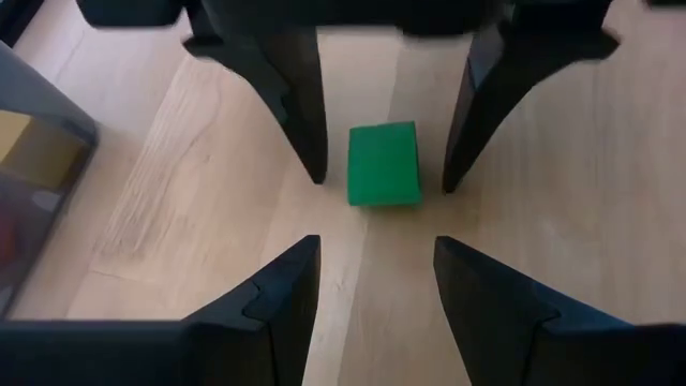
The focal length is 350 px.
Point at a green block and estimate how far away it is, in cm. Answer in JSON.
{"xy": [383, 162], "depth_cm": 14.3}
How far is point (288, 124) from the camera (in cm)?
13.4
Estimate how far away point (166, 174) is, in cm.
19.3
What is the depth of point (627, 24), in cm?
17.3
